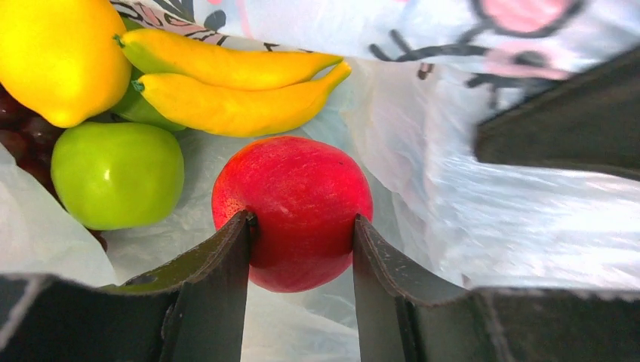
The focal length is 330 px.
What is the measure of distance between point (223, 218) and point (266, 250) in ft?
0.100

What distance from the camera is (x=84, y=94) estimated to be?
178mm

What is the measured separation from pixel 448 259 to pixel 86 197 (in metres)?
0.198

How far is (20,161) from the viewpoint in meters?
0.189

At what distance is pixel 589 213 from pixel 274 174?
0.104 m

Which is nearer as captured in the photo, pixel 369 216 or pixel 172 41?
pixel 369 216

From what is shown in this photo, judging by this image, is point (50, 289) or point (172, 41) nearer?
point (50, 289)

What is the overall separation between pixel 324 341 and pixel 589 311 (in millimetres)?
297

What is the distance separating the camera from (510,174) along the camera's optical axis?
88 mm

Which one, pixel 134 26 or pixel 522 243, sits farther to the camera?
pixel 134 26

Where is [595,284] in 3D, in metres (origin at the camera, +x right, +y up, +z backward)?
(0.079, -0.029, -0.092)

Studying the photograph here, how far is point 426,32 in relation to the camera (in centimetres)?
6.9

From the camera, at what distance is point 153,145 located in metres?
0.206

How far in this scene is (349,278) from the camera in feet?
0.996

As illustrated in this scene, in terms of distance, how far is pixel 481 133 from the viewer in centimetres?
7.9

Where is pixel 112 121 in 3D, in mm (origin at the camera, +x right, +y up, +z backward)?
(-138, 41, -216)

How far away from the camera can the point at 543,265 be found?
0.318ft
